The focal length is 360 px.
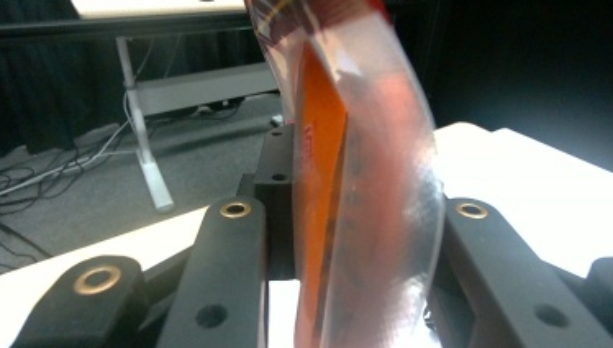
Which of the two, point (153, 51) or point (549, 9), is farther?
point (153, 51)

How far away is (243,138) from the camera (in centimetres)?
193.9

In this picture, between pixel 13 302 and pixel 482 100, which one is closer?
pixel 13 302

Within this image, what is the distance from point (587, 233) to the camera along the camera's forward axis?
0.392m

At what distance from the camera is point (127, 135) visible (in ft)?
6.159

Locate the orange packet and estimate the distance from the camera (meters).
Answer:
(358, 173), 0.067 meters

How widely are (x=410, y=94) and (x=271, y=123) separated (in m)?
2.071

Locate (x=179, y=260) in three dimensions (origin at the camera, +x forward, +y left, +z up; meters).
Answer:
(0.072, 0.026, -0.017)

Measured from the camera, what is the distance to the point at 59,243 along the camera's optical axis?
127.4 centimetres

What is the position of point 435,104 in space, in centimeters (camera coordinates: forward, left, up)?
(141.2, -51.7, 28.1)

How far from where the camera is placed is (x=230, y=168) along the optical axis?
1697 mm

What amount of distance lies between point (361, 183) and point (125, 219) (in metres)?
1.515

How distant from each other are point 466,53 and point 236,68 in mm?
1042

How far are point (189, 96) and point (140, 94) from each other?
0.702ft

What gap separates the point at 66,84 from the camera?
1.686m

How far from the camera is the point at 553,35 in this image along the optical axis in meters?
0.933

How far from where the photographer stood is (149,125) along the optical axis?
2.024 meters
